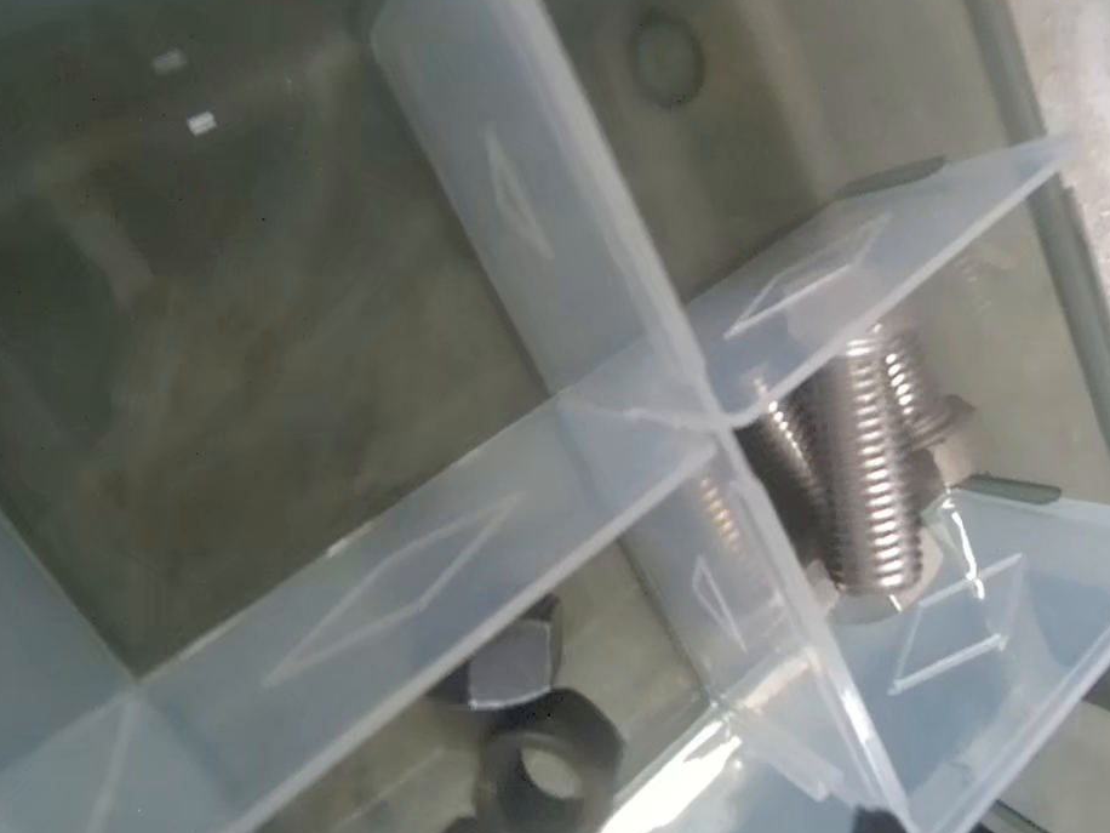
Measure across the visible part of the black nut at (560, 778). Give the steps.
True size ≈ 2.4 cm
Opposite edges: (479, 760), (617, 791)
Apparent size = √((617 − 479)² + (791 − 760)²) = 141 px
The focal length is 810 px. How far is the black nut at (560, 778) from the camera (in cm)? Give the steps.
Distance = focal length × true size ÷ apparent size = 810 × 2.4 ÷ 141 = 13.8 cm
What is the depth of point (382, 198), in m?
0.124
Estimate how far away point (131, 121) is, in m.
0.109
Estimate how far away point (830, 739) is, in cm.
12.0
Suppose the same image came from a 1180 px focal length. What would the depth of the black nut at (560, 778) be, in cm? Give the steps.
Distance = focal length × true size ÷ apparent size = 1180 × 2.4 ÷ 141 = 20.1 cm
